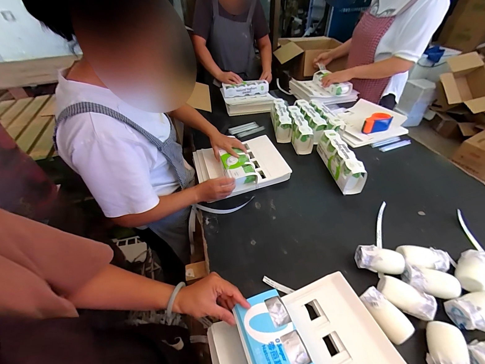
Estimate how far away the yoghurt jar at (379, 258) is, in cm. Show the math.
Endpoints: (354, 253), (405, 266)
Actual size ~ 13.2 cm
Apparent size = sqrt((405 - 354)**2 + (266 - 253)**2) = 53 px
Focal length ~ 210 px
Depth = focal length * actual size / apparent size = 210 * 13.2 / 53 = 52.3 cm
